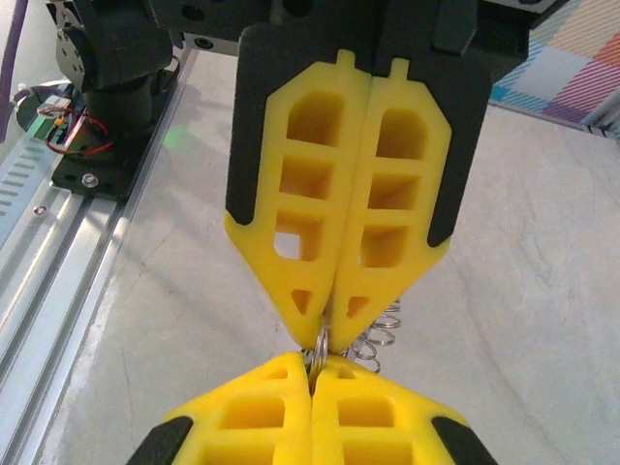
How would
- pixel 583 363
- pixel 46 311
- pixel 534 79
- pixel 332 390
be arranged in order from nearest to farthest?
pixel 332 390 < pixel 46 311 < pixel 583 363 < pixel 534 79

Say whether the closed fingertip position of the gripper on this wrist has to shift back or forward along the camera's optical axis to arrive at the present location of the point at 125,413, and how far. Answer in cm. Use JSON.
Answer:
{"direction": "forward", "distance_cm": 18.4}

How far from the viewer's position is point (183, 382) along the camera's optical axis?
0.974 ft

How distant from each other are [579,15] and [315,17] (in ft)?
2.37

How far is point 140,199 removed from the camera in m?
0.37

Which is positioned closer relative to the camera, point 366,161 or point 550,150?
point 366,161

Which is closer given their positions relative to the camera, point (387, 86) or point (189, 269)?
point (387, 86)

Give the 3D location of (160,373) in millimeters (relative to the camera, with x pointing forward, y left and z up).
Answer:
(296, 114, -109)

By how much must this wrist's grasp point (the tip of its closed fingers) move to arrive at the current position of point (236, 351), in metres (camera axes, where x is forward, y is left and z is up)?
(0.226, 0.059, -0.063)

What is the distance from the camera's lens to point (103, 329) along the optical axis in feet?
0.99

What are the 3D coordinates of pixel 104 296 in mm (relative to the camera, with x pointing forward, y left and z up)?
(316, 168, -53)

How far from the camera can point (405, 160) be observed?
80 mm

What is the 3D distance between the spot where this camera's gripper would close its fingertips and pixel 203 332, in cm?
24.8

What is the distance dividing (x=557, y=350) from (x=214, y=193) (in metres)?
0.40

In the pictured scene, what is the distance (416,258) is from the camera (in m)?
0.09

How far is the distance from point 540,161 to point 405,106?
23.64 inches

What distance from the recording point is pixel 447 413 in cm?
6.4

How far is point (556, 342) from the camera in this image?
1.319 ft

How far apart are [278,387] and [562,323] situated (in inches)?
17.90

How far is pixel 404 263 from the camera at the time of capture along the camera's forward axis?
87 mm

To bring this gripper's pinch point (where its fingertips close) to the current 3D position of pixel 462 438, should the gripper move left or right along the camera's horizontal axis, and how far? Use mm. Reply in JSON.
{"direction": "right", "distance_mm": 22}

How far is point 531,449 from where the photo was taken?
1.100 feet

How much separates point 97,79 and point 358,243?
0.32 m

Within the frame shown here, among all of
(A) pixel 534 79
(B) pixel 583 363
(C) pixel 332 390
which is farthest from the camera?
(A) pixel 534 79

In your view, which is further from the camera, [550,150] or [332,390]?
[550,150]

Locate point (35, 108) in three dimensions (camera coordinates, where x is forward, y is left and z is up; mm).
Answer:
(396, 284, 131)

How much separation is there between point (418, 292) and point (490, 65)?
315 mm
